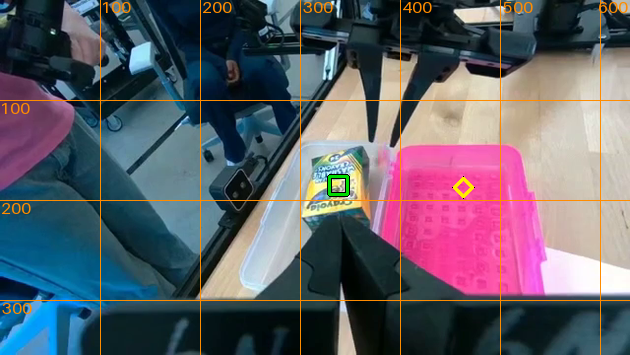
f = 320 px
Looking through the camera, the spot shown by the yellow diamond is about 37 centimetres away.
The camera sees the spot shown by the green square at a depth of 37 centimetres.
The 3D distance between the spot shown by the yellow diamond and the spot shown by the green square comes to 15 centimetres.
